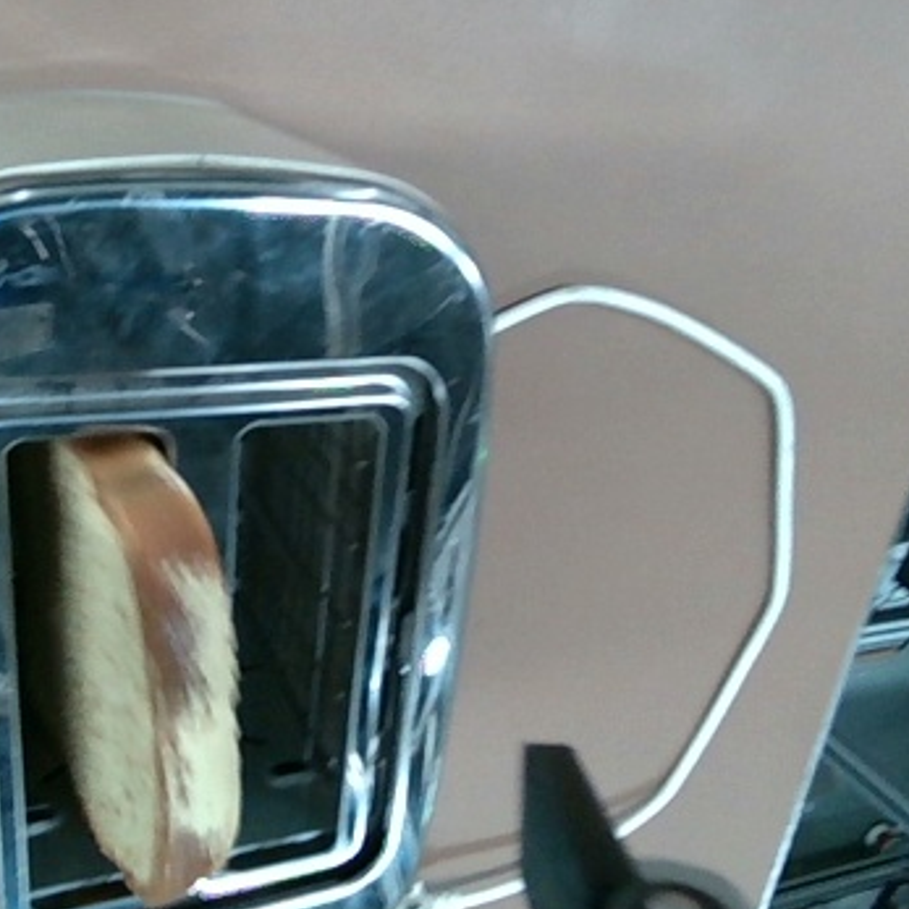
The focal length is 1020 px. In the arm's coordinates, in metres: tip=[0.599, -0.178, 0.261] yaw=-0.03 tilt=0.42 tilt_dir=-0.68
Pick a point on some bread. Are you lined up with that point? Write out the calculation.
Bread: pixel (140, 632)
Going straight down, the gripper lands at: (187, 627)
Gap right in the image ≈ -0.009 m
Gap up in the image ≈ -0.001 m
Image right, in the arm's axes = (cos(yaw), sin(yaw)) = (cos(-0.03), sin(-0.03)) = (1.000, -0.030)
Image up, in the arm's axes = (-sin(yaw), cos(yaw)) = (0.030, 1.000)
Move = gap right × image right + gap up × image up = -0.009 × (1.000, -0.030) + (-0.001) × (0.030, 1.000) = (-0.009, -0.001) m
New position = tip + move = (0.599, -0.178) + (-0.009, -0.001) = (0.590, -0.179) m
Length of the move = √((-0.009)² + (-0.001)²) = 0.009 m
Lined up (within 0.02 m)? 0.009 < 0.02, so yes
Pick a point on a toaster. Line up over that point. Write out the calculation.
Toaster: pixel (163, 268)
Going straight down, the gripper lands at: (187, 627)
Gap right in the image ≈ 0.006 m (measured in the arm's xy plane; from this camera angle, the point appears left of the landing spot)
Gap up in the image ≈ 0.065 m
Image right, in the arm's axes = (cos(yaw), sin(yaw)) = (cos(-0.03), sin(-0.03)) = (1.000, -0.030)
Image up, in the arm's axes = (-sin(yaw), cos(yaw)) = (0.030, 1.000)
Move = gap right × image right + gap up × image up = 0.006 × (1.000, -0.030) + 0.065 × (0.030, 1.000) = (0.008, 0.065) m
New position = tip + move = (0.599, -0.178) + (0.008, 0.065) = (0.607, -0.113) m
Length of the move = √(0.008² + 0.065²) = 0.065 m
Lined up to begin with (within 0.02 m)? 0.065 ≥ 0.02, so no
